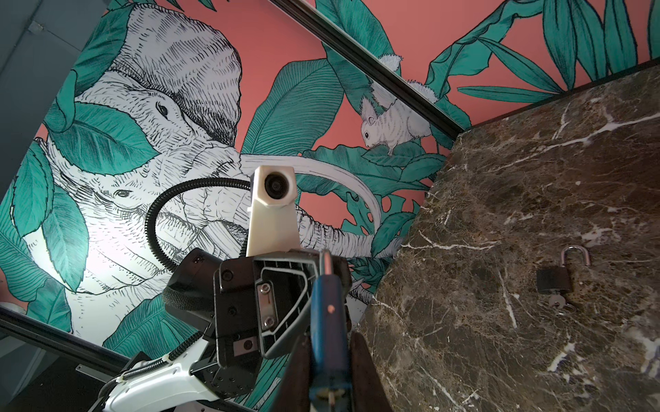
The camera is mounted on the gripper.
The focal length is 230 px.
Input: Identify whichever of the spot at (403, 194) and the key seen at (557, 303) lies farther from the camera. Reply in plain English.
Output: Between the spot at (403, 194) and the key seen at (557, 303), the greater distance from the camera belongs to the spot at (403, 194).
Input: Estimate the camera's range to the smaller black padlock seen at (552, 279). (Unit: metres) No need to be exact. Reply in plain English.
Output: In camera coordinates, the smaller black padlock seen at (552, 279) has a depth of 0.29 metres.
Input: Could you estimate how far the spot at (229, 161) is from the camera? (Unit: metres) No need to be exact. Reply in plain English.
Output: The spot at (229, 161) is at a depth of 0.63 metres.
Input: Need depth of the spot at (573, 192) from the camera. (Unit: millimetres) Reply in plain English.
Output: Seen from the camera, the spot at (573, 192) lies at a depth of 327 millimetres.
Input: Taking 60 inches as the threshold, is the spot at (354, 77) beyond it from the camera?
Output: no
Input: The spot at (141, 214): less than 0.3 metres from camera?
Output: no
